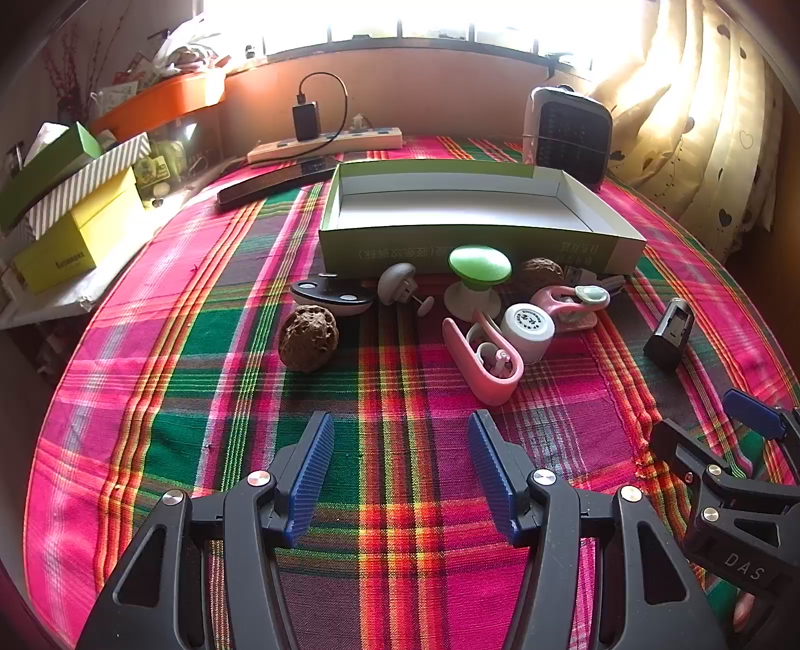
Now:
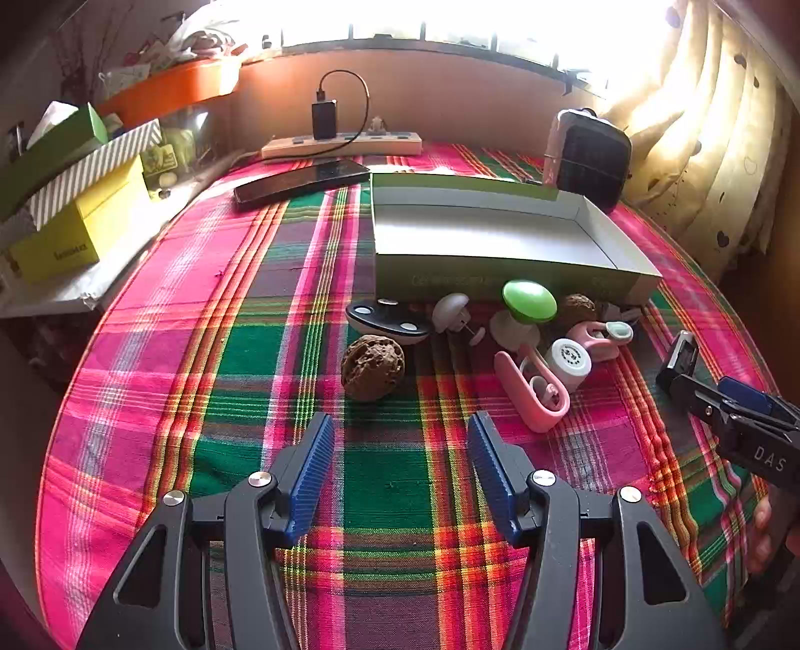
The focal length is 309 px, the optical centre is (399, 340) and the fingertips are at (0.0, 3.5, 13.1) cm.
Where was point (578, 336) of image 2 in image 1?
[541, 301]
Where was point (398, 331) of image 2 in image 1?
[335, 301]
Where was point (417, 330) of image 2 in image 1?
[356, 300]
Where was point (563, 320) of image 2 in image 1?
[525, 286]
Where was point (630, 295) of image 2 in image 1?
[610, 262]
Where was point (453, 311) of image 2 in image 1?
[394, 279]
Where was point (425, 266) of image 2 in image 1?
[373, 239]
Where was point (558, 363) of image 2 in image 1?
[513, 328]
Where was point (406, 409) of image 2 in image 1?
[345, 380]
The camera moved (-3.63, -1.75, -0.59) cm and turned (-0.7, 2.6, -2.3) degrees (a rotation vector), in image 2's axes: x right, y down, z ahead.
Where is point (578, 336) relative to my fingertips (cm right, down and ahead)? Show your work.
Match in image 1: (541, 301)
Lens distortion: too large to triangulate
Depth by eye ≈ 16.1 cm
Right of the camera ≈ 10.6 cm
Down from the camera ≈ -0.2 cm
Offset = (right, down, depth) − fingertips = (10.6, -0.2, 16.1) − (0.0, 3.5, 13.1) = (10.6, -3.7, 3.0) cm
Is that point where the fingertips would close? no
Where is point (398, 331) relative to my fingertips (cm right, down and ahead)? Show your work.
Match in image 1: (335, 301)
Lens distortion: small
With the camera's turn undone = (335, 301) rotated by (0.7, -2.6, 2.3) degrees = (322, 294)
Disparity in x = 322 − 398 = -76 px
Pixels from centre = 322 − 399 = -77 px
Depth = (focal length × move right − pixels from centre × move ahead) ÷ disparity = (309 × (-3.63) − (-77) × (-0.59)) ÷ (-76) = (-1121.67 − 45.43) ÷ (-76) = -1167.1 ÷ (-76) = 15.4 cm
Right of the camera = (x − centre x) × depth ÷ focal length = (398 − 399) × 15.4 ÷ 309 = 0.0 cm
Down from the camera = (y − centre y) × depth ÷ focal length = (331 − 340) × 15.4 ÷ 309 = -0.4 cm
Offset = (right, down, depth) − fingertips = (0.0, -0.4, 15.4) − (0.0, 3.5, 13.1) = (0.0, -3.9, 2.3) cm
Is that point where the fingertips would close? no
